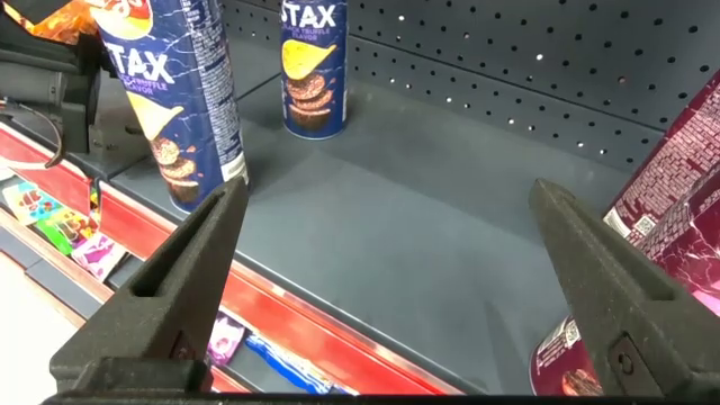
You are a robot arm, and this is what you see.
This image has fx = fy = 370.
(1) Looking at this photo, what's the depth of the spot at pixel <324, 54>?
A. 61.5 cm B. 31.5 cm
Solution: B
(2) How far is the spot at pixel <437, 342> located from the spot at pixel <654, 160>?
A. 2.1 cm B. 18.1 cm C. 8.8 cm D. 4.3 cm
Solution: B
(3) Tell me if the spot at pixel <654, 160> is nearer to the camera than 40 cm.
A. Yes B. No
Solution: A
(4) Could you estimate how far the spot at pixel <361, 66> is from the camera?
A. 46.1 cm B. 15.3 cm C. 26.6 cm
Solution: A
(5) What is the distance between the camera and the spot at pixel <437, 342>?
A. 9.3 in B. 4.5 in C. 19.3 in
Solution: A
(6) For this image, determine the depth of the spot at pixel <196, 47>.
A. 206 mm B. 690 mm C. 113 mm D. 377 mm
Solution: A
